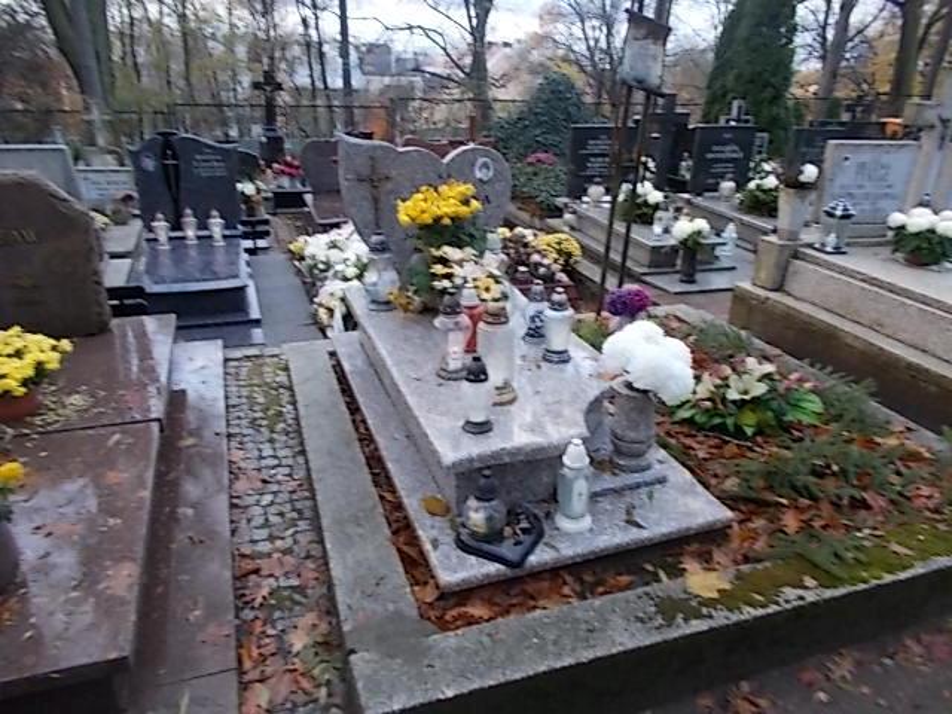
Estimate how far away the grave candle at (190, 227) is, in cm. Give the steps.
Endpoints: (186, 208), (193, 242)
Physical span ≈ 25.4 cm
Apparent span = √((193 - 186)² + (242 - 208)²) = 35 px
Focal length ≈ 720 px
Depth = focal length · physical span / apparent span = 720 · 25.4 / 35 = 522.5 cm
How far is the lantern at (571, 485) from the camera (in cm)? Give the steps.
Endpoints: (573, 438), (572, 533)
Physical span ≈ 25.2 cm
Apparent span = √((573 - 572)² + (533 - 438)²) = 95 px
Depth = focal length · physical span / apparent span = 720 · 25.2 / 95 = 191.0 cm
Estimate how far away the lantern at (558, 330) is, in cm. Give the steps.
Endpoints: (559, 287), (557, 364)
Physical span ≈ 30.8 cm
Apparent span = √((559 - 557)² + (364 - 287)²) = 77 px
Depth = focal length · physical span / apparent span = 720 · 30.8 / 77 = 288.0 cm
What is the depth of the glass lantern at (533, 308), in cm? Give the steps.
Endpoints: (538, 279), (533, 344)
Physical span ≈ 27.4 cm
Apparent span = √((538 - 533)² + (344 - 279)²) = 65 px
Depth = focal length · physical span / apparent span = 720 · 27.4 / 65 = 303.5 cm
